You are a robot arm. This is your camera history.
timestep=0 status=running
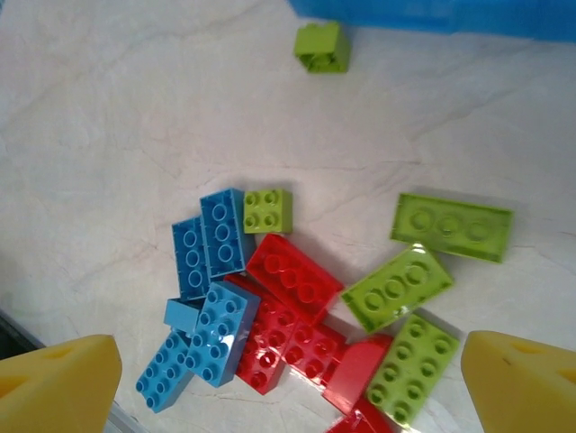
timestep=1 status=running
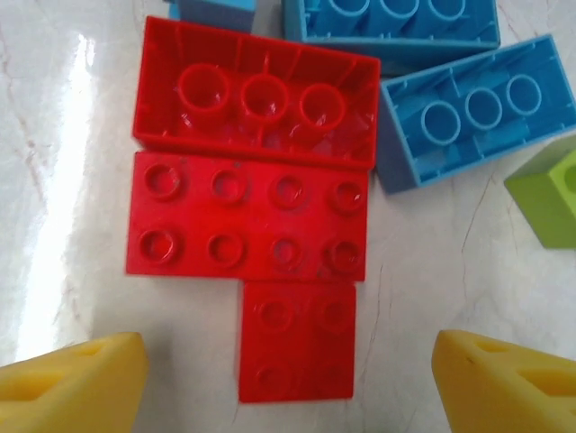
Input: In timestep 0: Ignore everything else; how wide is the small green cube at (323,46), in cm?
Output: 4.1 cm
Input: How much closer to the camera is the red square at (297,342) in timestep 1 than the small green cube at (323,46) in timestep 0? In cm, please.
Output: 14.6 cm
